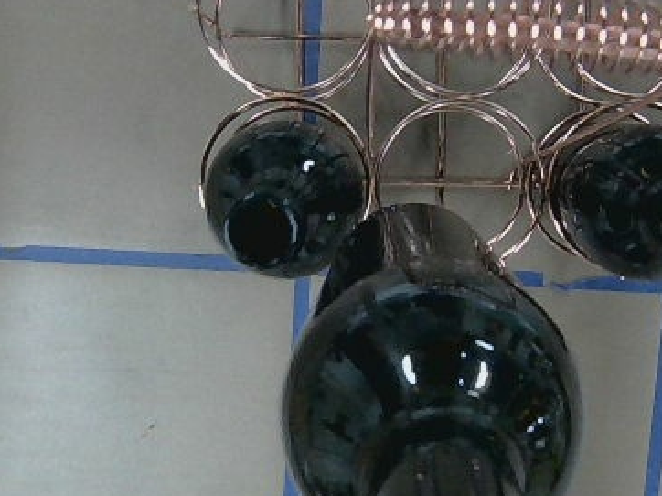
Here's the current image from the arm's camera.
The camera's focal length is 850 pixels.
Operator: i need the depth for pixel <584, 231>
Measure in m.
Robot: About 0.382 metres.
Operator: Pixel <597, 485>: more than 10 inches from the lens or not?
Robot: Yes
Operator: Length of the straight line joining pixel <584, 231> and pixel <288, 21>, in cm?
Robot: ~23.9 centimetres
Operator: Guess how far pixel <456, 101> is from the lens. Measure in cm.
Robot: About 51.7 centimetres from the camera.
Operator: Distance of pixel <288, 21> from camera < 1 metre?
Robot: Yes
